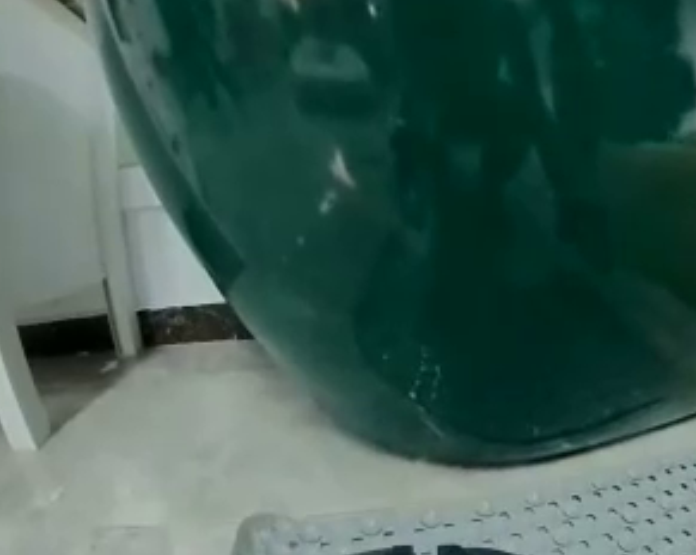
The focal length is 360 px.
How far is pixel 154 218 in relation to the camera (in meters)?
0.859

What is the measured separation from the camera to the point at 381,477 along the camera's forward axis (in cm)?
35.5

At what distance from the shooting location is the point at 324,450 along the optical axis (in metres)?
0.418

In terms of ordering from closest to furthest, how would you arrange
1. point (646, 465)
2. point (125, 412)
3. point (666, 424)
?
point (646, 465)
point (666, 424)
point (125, 412)

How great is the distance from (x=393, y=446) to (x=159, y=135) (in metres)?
0.386

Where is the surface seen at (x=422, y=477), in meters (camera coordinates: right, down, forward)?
(0.077, 0.219, 0.349)

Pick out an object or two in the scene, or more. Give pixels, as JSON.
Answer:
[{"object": "tub", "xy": [469, 156]}]

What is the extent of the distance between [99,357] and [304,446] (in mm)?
713

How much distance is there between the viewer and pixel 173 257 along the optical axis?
871 millimetres

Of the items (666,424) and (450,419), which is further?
(666,424)

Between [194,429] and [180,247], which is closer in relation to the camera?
[194,429]

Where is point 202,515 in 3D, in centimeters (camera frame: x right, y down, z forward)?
(-16.1, 23.4, 31.6)

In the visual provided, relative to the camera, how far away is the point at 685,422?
370 millimetres

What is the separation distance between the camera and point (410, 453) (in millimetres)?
383

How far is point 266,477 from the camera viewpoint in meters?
0.373

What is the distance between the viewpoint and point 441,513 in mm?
279

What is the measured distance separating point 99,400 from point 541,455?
0.745 m

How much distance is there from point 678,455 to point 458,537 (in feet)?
1.019
